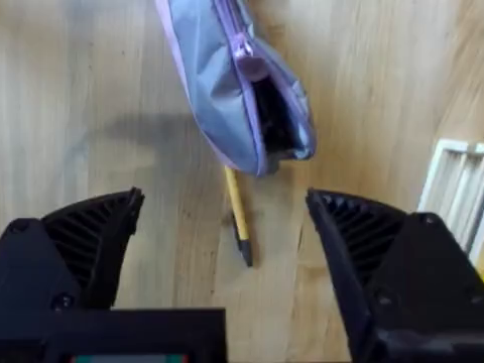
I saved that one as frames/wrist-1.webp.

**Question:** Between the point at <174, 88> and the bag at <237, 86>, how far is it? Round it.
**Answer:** 11 centimeters

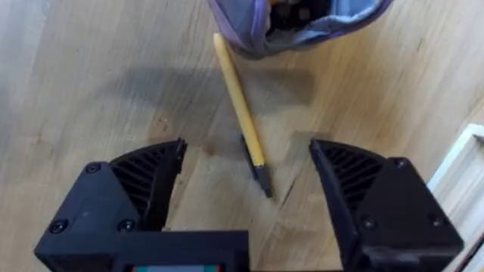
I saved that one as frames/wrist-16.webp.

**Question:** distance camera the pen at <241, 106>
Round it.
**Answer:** 23 centimeters

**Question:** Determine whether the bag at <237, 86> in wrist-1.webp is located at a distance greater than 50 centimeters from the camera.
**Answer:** no

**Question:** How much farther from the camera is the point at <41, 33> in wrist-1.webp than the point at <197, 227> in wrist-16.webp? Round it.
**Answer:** 8 centimeters

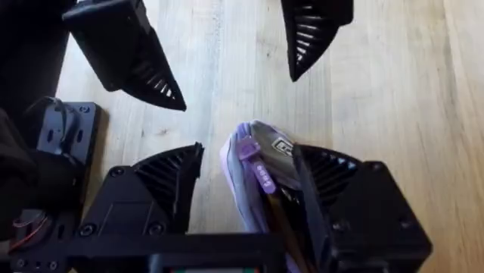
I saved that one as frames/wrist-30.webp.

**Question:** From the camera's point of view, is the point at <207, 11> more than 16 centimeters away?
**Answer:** yes

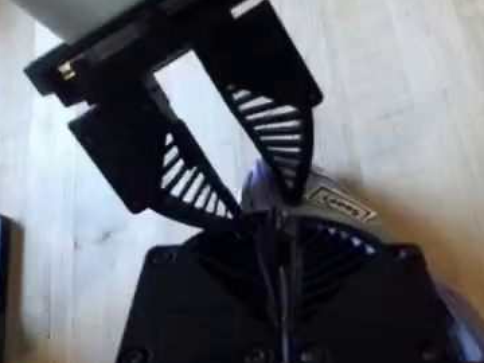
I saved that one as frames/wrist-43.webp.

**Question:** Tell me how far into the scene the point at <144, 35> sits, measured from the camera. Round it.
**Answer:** 20 centimeters

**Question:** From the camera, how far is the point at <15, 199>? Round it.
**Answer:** 43 centimeters

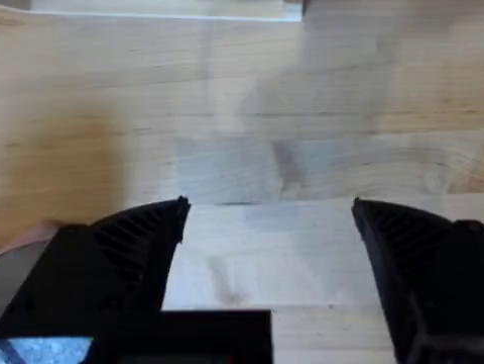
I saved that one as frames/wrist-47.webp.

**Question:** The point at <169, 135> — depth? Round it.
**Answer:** 27 centimeters

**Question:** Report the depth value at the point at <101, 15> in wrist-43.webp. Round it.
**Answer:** 19 centimeters

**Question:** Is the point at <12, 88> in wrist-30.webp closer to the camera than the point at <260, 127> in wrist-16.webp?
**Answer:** no

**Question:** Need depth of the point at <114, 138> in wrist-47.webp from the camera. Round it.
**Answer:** 28 centimeters

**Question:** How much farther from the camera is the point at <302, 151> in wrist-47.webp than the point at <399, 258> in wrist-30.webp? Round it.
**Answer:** 16 centimeters

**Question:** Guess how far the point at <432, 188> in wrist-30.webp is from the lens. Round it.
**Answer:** 29 centimeters

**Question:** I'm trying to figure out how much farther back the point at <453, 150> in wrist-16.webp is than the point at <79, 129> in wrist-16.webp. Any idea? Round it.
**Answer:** 6 centimeters

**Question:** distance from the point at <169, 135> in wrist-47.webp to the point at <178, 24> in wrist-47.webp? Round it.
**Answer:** 8 centimeters

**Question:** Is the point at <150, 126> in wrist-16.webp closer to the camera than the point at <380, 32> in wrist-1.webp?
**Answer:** yes

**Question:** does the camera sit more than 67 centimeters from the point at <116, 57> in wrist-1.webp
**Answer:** no

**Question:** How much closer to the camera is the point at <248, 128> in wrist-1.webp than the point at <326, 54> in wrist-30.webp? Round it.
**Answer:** 5 centimeters

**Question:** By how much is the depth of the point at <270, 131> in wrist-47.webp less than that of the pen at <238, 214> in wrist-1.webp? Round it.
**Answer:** 13 centimeters

